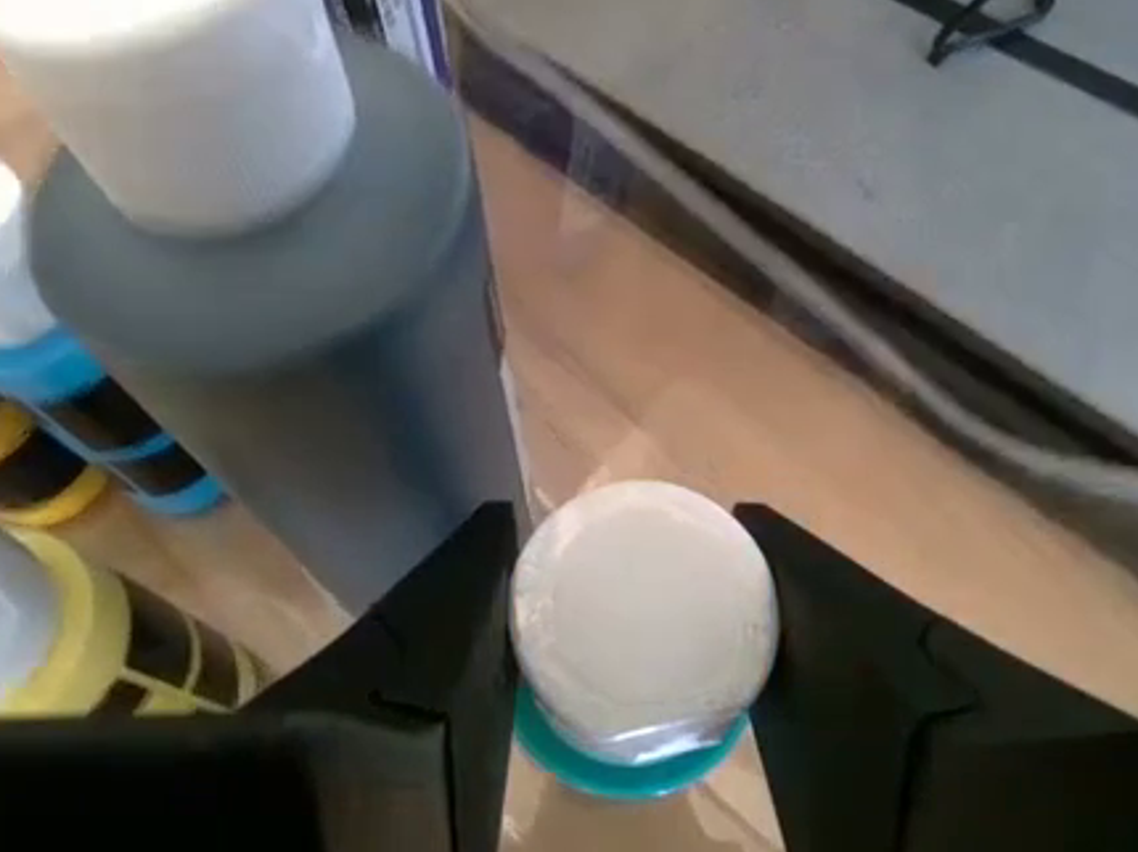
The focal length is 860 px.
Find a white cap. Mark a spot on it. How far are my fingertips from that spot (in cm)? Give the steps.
Where the fingertips would meet: at (635, 541), depth ≈ 10.9 cm
White cap: at (160, 33), depth ≈ 6.8 cm
Forward = object depth − fingertip depth = 6.8 − 10.9 = -4.1 cm
Right of the fingertips ≈ -4.2 cm
Down from the fingertips ≈ -4.7 cm
Total distance = √(forward² + right² + down²) = √((-4.1)² + (-4.2)² + (-4.7)²) = 7.5 cm
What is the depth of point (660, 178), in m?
0.265
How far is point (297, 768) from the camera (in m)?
0.034
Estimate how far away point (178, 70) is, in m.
0.069
